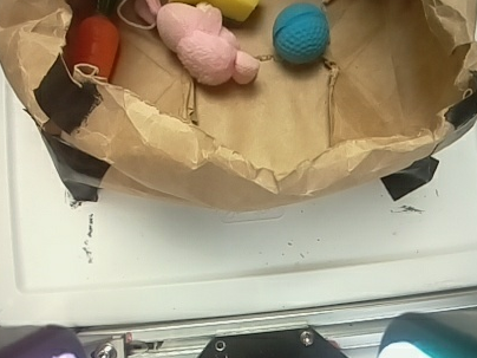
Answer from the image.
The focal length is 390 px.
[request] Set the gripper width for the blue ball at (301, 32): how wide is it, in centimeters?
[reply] 3.8
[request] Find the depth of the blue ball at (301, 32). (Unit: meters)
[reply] 0.258
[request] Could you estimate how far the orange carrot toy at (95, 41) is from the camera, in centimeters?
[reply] 27.3
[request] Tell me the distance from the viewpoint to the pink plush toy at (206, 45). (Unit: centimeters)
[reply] 25.4
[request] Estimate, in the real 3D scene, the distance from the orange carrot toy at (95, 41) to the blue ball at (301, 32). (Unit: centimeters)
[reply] 14.5
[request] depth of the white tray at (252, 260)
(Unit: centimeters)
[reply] 28.2
